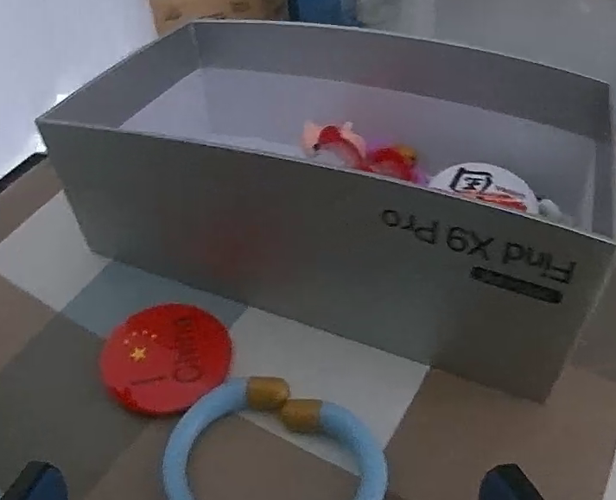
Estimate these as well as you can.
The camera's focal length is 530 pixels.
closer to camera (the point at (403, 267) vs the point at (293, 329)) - The point at (403, 267)
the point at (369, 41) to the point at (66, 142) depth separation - 1.3 inches
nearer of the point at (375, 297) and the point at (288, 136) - The point at (375, 297)
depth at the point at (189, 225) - 6.4 inches
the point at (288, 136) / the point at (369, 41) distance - 2.5 inches
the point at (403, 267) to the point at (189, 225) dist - 2.7 inches
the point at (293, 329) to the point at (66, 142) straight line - 3.9 inches
